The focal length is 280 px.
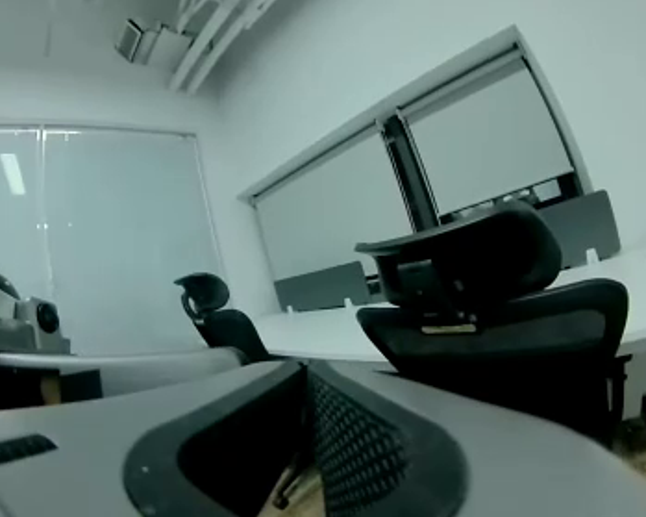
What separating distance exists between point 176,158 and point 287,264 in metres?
1.205

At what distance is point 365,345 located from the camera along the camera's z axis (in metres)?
0.947

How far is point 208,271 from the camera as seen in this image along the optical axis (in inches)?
77.33

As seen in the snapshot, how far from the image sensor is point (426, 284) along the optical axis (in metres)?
0.386

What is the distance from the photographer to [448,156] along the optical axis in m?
1.301

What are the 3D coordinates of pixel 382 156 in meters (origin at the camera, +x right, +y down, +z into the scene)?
(0.338, -0.569, 1.492)

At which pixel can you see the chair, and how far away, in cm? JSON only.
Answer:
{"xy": [506, 302], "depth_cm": 36.7}

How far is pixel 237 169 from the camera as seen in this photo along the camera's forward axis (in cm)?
215.8

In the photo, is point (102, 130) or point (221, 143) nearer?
point (102, 130)

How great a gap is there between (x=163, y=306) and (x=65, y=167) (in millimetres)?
1126

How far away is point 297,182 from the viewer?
76.34 inches

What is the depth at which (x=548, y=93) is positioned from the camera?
87.5 cm

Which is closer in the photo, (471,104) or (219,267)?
(471,104)

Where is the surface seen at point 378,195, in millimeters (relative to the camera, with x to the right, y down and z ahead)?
(320, -357, 1556)

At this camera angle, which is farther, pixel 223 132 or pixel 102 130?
pixel 223 132

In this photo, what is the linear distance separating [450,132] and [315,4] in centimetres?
121.4

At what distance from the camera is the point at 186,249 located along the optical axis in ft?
6.144

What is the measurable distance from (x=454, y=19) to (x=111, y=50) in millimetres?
2481
